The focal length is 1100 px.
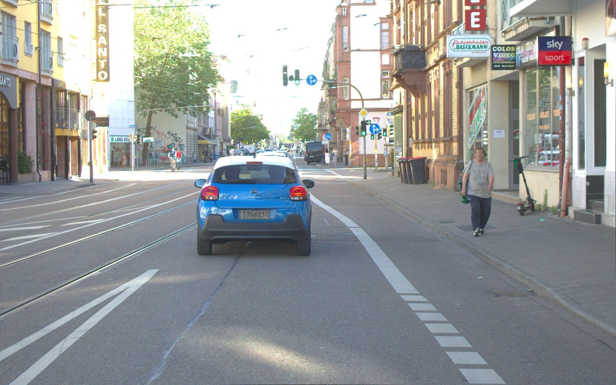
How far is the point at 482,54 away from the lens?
28956 millimetres

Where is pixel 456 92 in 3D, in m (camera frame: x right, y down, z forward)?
(5.25, -3.33, 38.39)

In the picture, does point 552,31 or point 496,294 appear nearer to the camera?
point 496,294

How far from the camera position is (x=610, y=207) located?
1928 cm

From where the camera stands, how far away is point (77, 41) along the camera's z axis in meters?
60.3

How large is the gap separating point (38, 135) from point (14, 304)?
4373 centimetres

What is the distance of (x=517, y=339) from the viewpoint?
9292 millimetres

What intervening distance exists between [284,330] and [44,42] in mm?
45975

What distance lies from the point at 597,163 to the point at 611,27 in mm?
2504

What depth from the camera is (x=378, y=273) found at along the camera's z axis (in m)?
14.2

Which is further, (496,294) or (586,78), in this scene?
(586,78)

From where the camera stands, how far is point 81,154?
210 ft

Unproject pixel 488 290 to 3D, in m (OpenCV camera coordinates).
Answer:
(2.12, 1.18, 12.79)

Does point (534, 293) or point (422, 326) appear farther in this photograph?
point (534, 293)

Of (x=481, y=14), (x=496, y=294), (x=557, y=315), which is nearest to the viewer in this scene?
(x=557, y=315)

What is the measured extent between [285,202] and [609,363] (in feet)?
24.9

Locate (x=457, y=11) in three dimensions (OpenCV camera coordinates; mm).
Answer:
(5251, -6109, 38171)

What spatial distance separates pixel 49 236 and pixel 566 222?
9225mm

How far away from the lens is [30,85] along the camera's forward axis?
50.5m

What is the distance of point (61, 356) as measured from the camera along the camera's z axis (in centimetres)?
826

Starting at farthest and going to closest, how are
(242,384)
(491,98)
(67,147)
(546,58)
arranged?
(67,147)
(491,98)
(546,58)
(242,384)

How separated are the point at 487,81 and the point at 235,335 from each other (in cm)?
2429

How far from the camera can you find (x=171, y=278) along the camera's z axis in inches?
521
